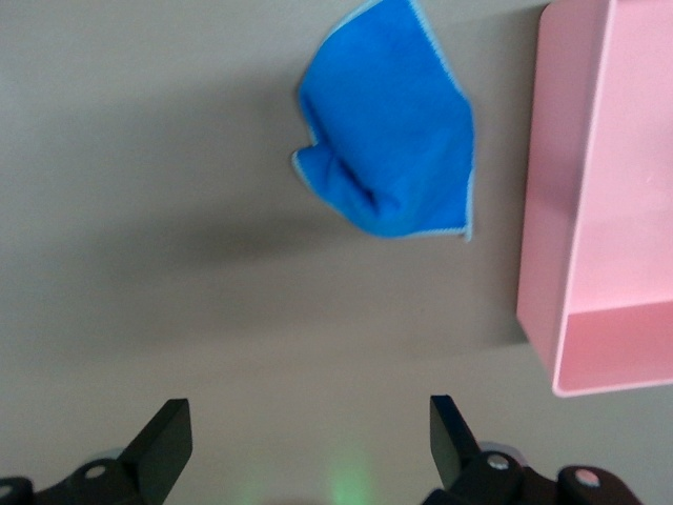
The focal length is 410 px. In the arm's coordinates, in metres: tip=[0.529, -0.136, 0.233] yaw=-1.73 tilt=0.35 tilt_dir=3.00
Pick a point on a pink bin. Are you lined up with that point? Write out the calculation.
Pink bin: at (599, 210)
Where the gripper would land: (322, 201)
Offset right in the image ~ 0.268 m
Offset up in the image ~ -0.014 m
Image right, in the arm's axes = (cos(yaw), sin(yaw)) = (cos(-1.73), sin(-1.73)) = (-0.159, -0.987)
Image up, in the arm's axes = (-sin(yaw), cos(yaw)) = (0.987, -0.159)
Move = offset right * image right + offset up * image up = 0.268 * (-0.159, -0.987) + (-0.014) * (0.987, -0.159) = (-0.056, -0.262) m
Target = tip + move = (0.529, -0.136) + (-0.056, -0.262) = (0.473, -0.398) m
Length of the move = sqrt((-0.056)**2 + (-0.262)**2) = 0.268 m
Lined up (within 0.02 m)? 0.268 >= 0.02, so no
